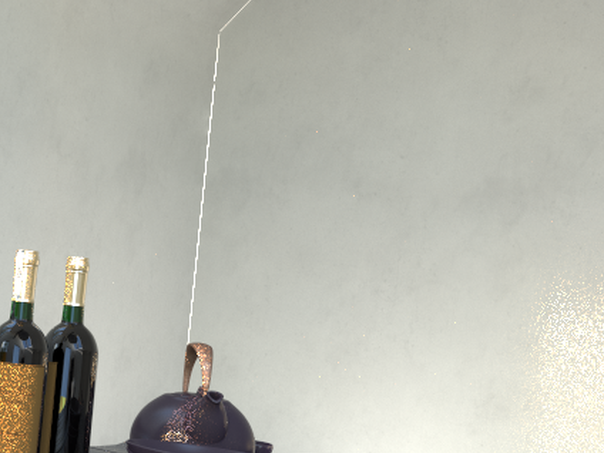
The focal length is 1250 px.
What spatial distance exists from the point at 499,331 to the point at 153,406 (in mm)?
3461

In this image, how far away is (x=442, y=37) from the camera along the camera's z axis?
220 inches

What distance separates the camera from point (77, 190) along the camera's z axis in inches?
206

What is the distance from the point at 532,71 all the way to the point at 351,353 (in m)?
1.40

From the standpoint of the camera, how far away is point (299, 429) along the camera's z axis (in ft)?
18.7

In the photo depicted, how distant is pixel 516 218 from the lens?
534 centimetres

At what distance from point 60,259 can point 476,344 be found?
176cm

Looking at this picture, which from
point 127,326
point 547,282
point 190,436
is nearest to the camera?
point 190,436

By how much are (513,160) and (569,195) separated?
0.27 metres

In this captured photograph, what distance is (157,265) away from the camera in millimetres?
5771

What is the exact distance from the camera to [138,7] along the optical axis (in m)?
5.55

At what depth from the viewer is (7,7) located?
4809 millimetres

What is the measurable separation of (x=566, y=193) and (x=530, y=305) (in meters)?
0.47

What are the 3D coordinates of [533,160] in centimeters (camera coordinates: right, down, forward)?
(92, -26, 533)

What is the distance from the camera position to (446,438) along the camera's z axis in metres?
5.37

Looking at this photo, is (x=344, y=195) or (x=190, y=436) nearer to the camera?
(x=190, y=436)

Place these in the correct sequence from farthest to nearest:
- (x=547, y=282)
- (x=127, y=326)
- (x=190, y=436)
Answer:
(x=127, y=326) > (x=547, y=282) > (x=190, y=436)

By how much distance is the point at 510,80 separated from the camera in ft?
17.8

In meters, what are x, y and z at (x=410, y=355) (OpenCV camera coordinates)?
(0.45, 0.56, 5.49)

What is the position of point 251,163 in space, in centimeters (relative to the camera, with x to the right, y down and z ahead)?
(-24, -30, 596)

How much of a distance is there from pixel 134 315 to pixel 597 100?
2134 millimetres

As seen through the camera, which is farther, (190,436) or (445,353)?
(445,353)

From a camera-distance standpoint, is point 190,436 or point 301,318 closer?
point 190,436
